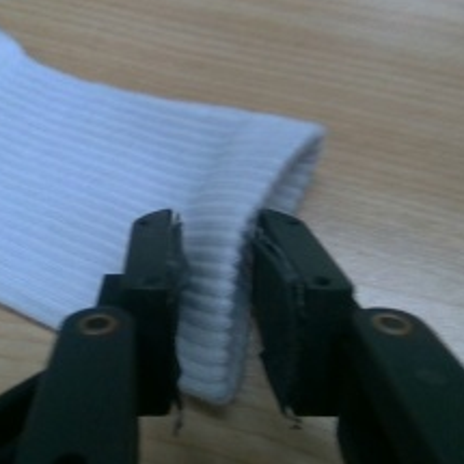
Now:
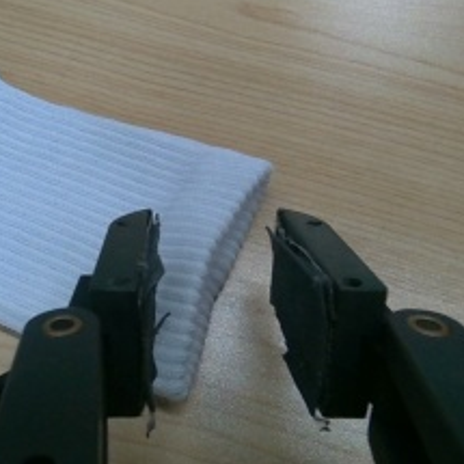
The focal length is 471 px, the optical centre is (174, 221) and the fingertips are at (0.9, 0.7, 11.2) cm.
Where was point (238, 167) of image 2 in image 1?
[279, 133]
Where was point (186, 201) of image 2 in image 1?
[222, 178]
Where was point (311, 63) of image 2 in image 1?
[369, 22]
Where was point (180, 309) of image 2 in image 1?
[213, 305]
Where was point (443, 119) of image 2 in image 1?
out of view
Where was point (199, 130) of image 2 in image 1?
[241, 103]
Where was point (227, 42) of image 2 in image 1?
[272, 2]
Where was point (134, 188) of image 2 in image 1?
[171, 170]
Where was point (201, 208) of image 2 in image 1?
[237, 184]
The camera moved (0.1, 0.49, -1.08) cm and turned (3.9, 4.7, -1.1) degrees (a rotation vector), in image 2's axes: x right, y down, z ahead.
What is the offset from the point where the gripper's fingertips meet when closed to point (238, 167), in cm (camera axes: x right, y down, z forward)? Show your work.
Same point in image 1: (279, 133)
Lens distortion: too large to triangulate
Estimated depth: about 13.3 cm
Right of the camera = (x - centre x) * depth / focal length = (238 - 174) * 13.3 / 471 = 1.8 cm
Down from the camera = (y - centre y) * depth / focal length = (167 - 221) * 13.3 / 471 = -1.5 cm
Offset = (right, down, depth) - fingertips = (1.8, -1.5, 13.3) - (0.9, 0.7, 11.2) = (0.9, -2.2, 2.1) cm
If I closed now, would that point be between the fingertips? no
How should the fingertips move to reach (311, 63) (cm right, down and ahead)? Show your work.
Same point in image 1: (369, 22)
Lens distortion: small
Without the rotation = (369, 22) rotated by (-3.9, -4.7, 1.1) degrees = (324, 67)
Shift in x = 324 - 311 = 13 px
Pixels from centre = 324 - 174 = 150 px
Depth = (focal length * move right - pixels from centre * move ahead) / shift = (471 * 0.1 - 150 * (-1.08)) / 13 = (47.1 - (-162)) / 13 = 209.1 / 13 = 16.1 cm
Right of the camera = (x - centre x) * depth / focal length = (311 - 174) * 16.1 / 471 = 4.7 cm
Down from the camera = (y - centre y) * depth / focal length = (63 - 221) * 16.1 / 471 = -5.4 cm
Offset = (right, down, depth) - fingertips = (4.7, -5.4, 16.1) - (0.9, 0.7, 11.2) = (3.8, -6.1, 4.9) cm
If I closed now, would that point be between the fingertips? no
